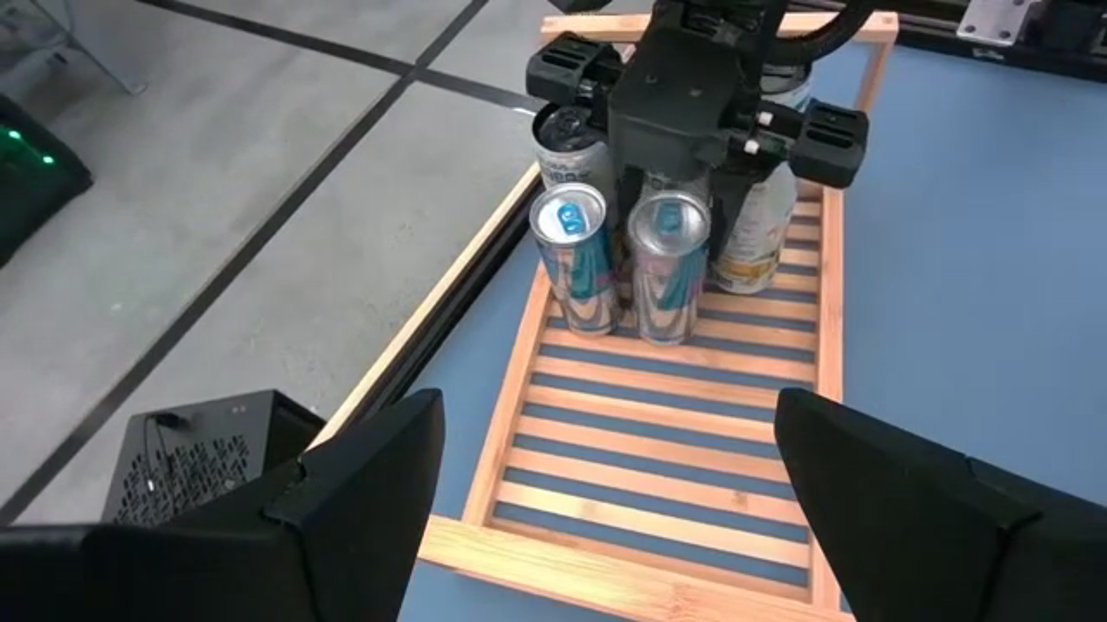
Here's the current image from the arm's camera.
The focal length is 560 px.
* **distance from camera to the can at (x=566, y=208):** 379 millimetres
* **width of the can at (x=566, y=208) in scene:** 46 millimetres
